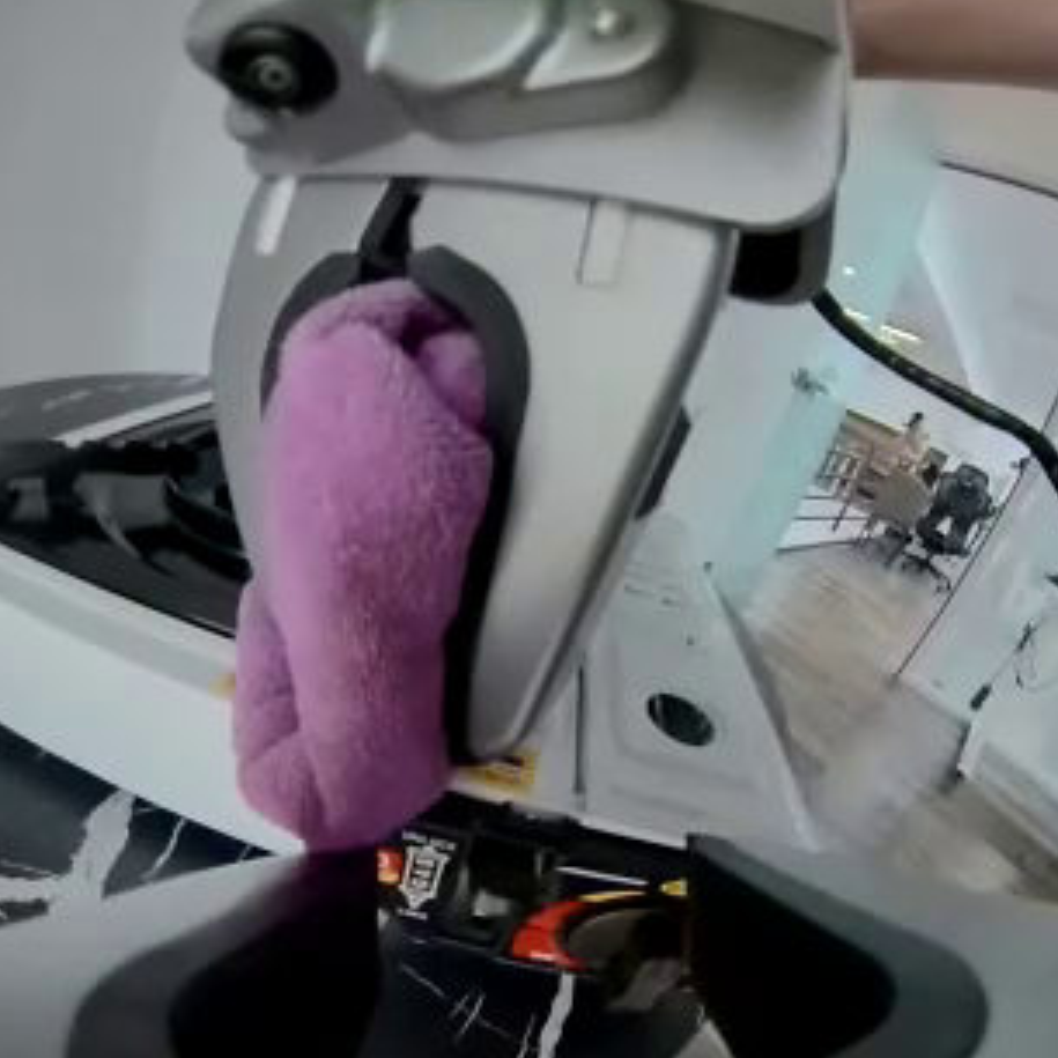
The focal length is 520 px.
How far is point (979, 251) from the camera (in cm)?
189.1
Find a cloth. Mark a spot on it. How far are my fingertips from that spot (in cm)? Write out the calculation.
Where the fingertips would meet: pixel (580, 829), depth ≈ 11.0 cm
Cloth: pixel (362, 574), depth ≈ 7.5 cm
Ahead = object depth − fingertip depth = 7.5 − 11.0 = -3.5 cm
Right of the fingertips ≈ -3.5 cm
Down from the fingertips ≈ -5.6 cm
Total distance = √(ahead² + right² + down²) = √((-3.5)² + (-3.5)² + (-5.6)²) = 7.5 cm
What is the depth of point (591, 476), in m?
0.086
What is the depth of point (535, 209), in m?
0.075
